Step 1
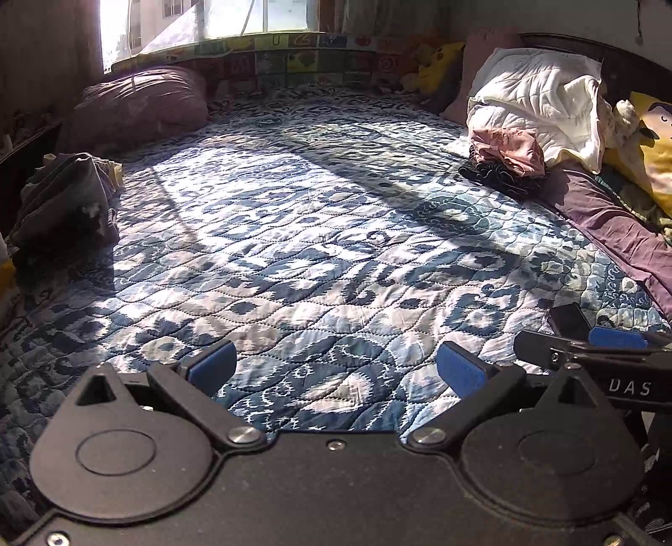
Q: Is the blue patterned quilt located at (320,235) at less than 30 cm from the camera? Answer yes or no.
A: no
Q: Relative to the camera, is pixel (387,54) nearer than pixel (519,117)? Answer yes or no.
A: no
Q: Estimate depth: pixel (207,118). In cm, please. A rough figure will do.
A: about 115 cm
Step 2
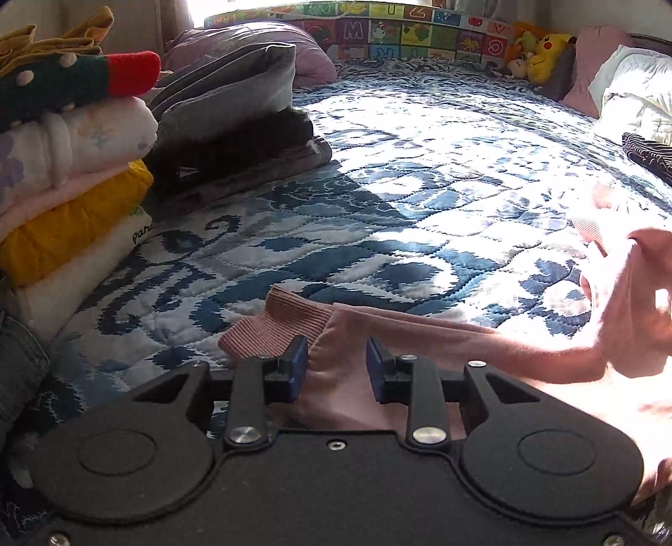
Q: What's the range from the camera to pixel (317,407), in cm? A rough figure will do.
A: about 14 cm
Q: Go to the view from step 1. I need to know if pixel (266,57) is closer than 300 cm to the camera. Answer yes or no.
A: yes
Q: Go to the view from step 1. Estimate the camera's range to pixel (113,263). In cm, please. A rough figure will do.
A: about 44 cm
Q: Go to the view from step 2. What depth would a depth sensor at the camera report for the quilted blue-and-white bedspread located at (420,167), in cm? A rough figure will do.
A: about 37 cm
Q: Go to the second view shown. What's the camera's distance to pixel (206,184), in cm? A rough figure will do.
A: about 32 cm
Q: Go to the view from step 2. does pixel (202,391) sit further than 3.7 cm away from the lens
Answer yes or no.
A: yes
